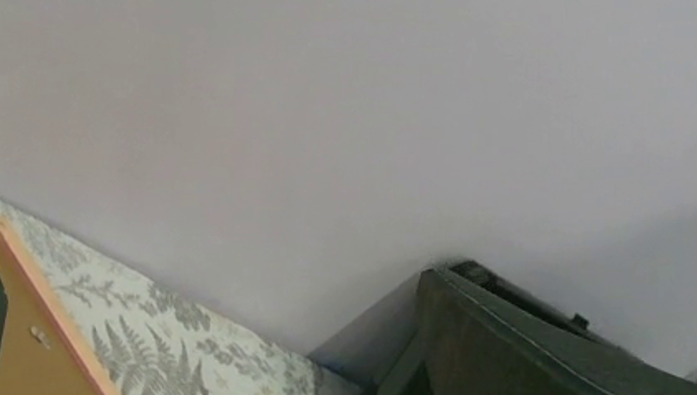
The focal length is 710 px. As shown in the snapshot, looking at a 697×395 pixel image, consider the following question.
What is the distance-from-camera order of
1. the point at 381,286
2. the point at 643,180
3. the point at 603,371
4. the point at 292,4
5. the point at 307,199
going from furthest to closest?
the point at 381,286 > the point at 643,180 > the point at 307,199 > the point at 292,4 > the point at 603,371

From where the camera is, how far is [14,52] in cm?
54.6

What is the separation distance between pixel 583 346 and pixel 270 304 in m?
0.698

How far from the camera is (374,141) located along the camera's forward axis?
659 millimetres

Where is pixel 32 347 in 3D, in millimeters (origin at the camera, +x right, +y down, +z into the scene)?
(-265, 127, 563)

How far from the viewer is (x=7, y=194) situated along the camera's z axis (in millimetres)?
638

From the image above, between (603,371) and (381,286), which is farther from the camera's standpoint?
(381,286)

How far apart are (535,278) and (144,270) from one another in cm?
41.8

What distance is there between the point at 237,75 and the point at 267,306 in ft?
0.971

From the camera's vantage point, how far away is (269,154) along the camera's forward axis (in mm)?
651

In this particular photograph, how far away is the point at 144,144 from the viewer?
2.051 feet

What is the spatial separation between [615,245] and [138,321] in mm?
495

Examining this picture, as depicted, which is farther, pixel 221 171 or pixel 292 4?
pixel 221 171

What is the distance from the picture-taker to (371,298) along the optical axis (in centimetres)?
79.9

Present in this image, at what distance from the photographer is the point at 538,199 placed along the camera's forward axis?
2.408 feet

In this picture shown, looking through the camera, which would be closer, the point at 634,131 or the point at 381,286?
the point at 634,131

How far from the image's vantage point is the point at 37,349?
1.860 feet

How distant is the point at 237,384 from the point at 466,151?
1.067 feet

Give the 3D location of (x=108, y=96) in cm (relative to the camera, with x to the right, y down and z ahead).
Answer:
(-20.7, -8.7, 58.7)

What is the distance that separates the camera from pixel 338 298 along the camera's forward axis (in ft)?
2.598

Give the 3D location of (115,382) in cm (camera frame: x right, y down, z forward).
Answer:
(-20.8, 16.6, 61.2)

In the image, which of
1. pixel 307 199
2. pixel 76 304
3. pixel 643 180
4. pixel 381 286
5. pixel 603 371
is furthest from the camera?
pixel 381 286

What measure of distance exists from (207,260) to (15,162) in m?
0.218
